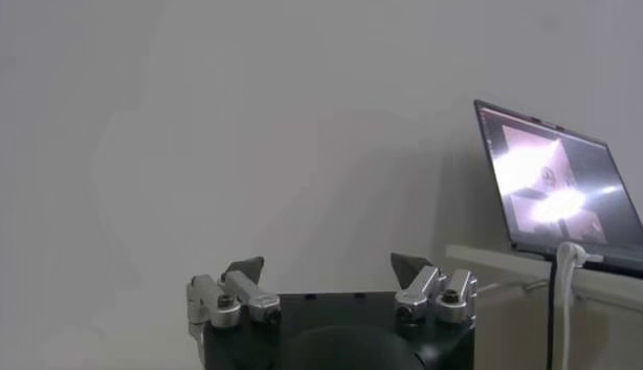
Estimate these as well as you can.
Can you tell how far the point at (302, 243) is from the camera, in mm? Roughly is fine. Approx. 553 millimetres
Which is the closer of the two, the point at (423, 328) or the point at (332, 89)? The point at (423, 328)
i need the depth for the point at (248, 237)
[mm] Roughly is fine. Approx. 528 millimetres
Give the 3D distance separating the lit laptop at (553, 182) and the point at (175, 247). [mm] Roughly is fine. Approx. 611 millimetres
